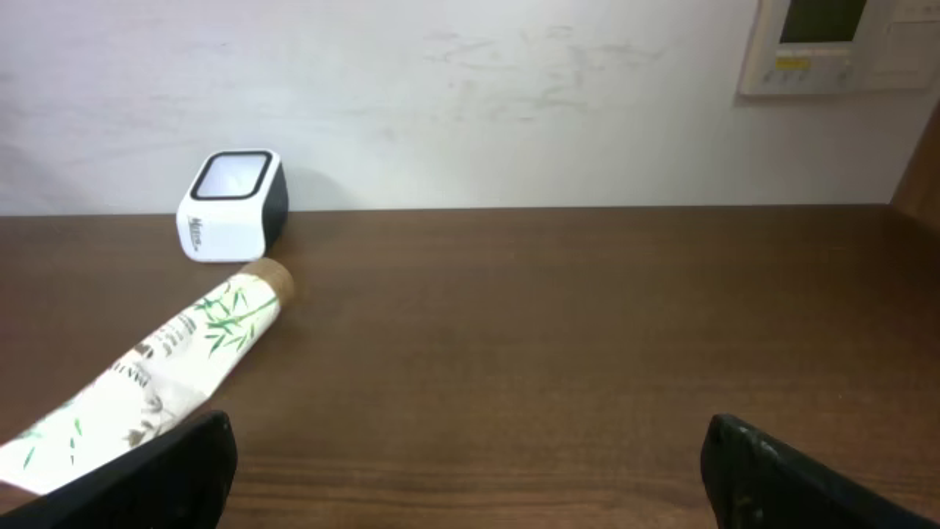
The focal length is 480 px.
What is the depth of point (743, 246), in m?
0.531
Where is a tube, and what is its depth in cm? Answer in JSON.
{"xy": [168, 373], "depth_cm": 30.0}
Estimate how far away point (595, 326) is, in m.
0.405
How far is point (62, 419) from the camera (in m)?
0.272
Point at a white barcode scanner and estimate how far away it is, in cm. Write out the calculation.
Pixel: (232, 206)
Edge pixels: (179, 205), (287, 205)
Apparent span = 287 - 179 = 108 px
Real span ~ 11.5 cm
Depth = focal length * real span / apparent span = 480 * 11.5 / 108 = 51.1 cm
